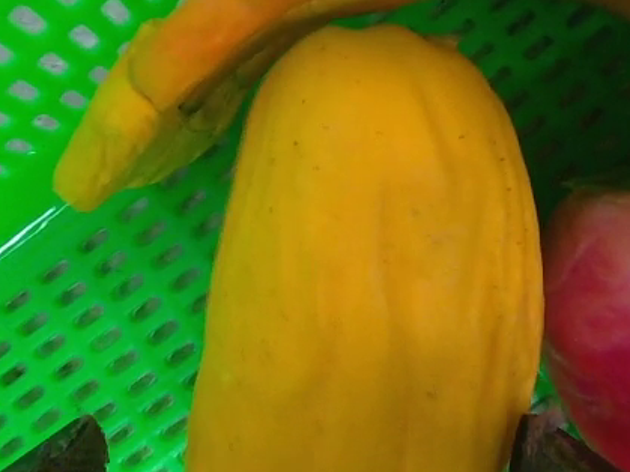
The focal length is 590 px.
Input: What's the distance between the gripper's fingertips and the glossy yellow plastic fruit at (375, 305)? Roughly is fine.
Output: 3cm
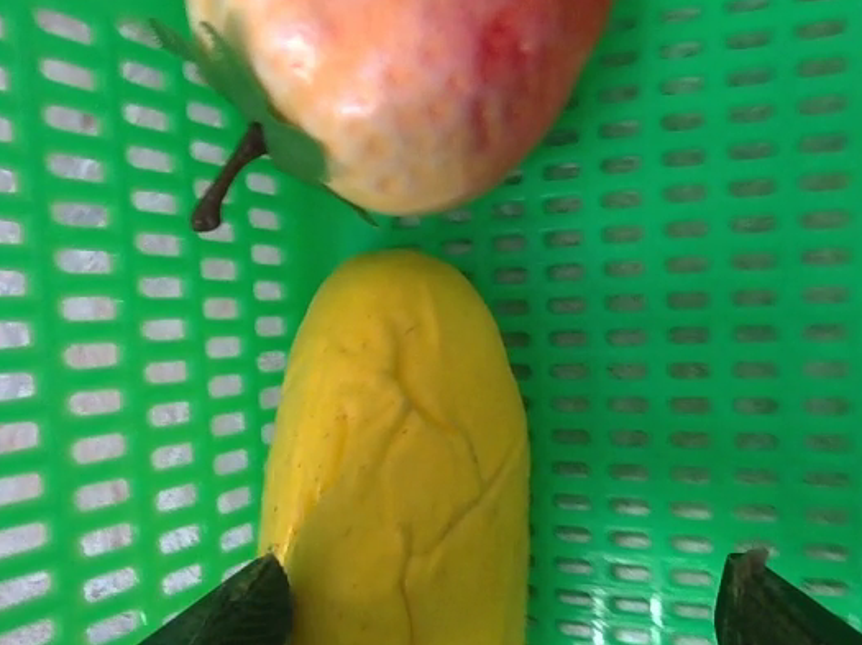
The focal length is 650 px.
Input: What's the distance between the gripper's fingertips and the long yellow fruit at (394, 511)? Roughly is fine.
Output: 2cm
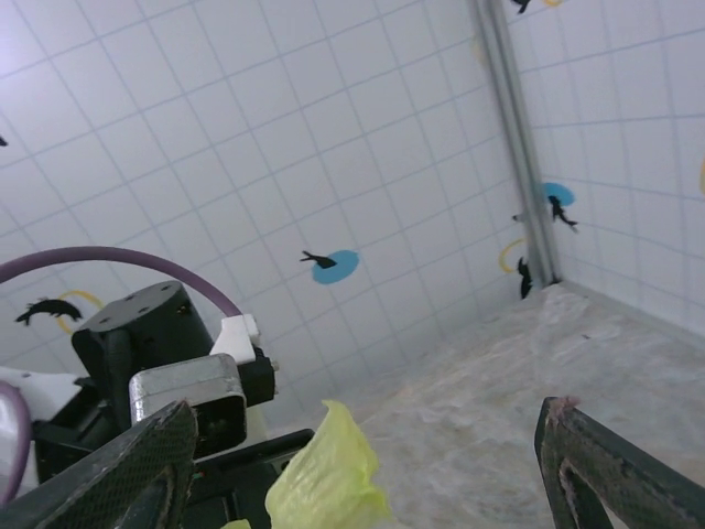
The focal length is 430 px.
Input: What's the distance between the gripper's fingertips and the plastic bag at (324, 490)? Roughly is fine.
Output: 3cm
